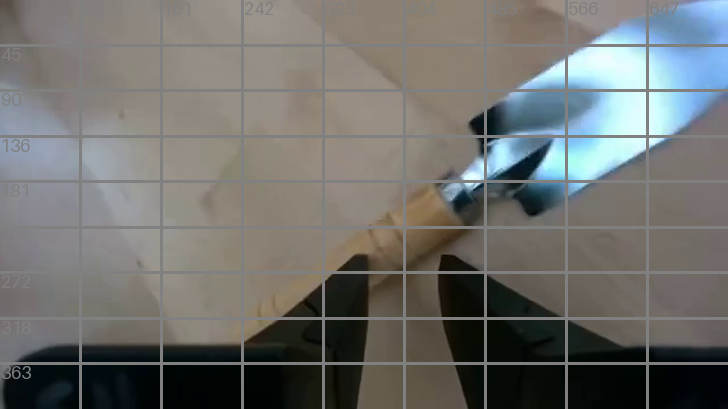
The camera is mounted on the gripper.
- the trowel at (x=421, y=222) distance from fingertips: 18 millimeters
